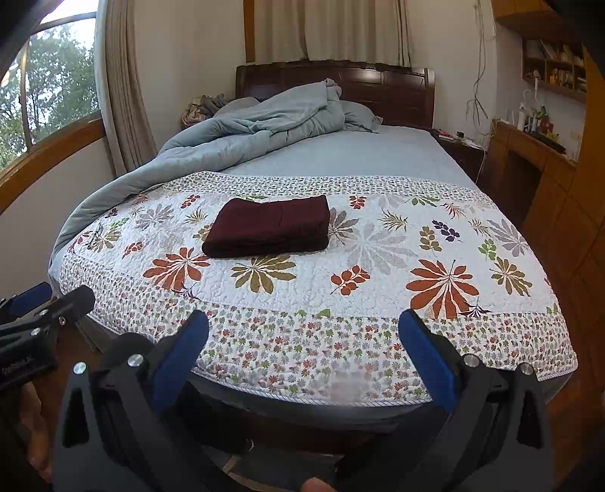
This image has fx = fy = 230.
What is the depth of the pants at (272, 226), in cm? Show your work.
Physical size ~ 32.6 cm
Endpoints: (210, 229), (329, 224)
Apparent size = sqrt((329 - 210)**2 + (229 - 224)**2) = 119 px
Distance from the camera = focal length * physical size / apparent size = 230 * 32.6 / 119 = 63.0 cm
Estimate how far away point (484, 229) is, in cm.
57.9
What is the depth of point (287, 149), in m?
1.25
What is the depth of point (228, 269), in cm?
54.4
